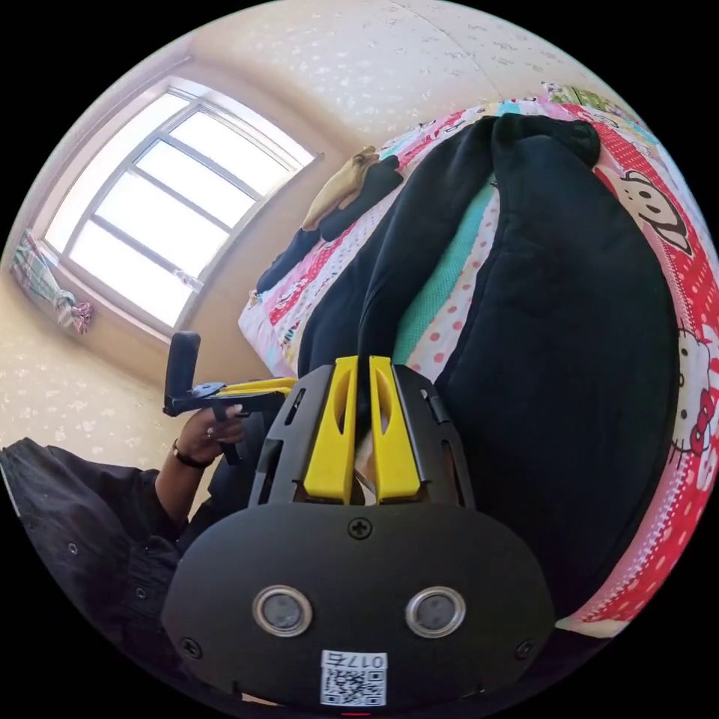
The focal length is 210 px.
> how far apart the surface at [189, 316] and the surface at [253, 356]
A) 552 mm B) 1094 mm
A) 552 mm
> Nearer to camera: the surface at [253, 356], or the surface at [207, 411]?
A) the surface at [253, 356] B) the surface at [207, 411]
B) the surface at [207, 411]
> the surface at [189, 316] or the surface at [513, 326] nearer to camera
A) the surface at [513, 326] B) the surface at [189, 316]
A) the surface at [513, 326]
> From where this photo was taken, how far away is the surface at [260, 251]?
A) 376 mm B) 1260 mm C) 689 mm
B) 1260 mm
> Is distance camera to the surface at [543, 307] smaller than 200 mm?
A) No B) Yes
B) Yes
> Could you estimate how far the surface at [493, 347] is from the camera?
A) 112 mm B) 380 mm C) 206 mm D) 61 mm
A) 112 mm
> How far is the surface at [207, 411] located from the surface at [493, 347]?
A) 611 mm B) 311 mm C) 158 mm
B) 311 mm
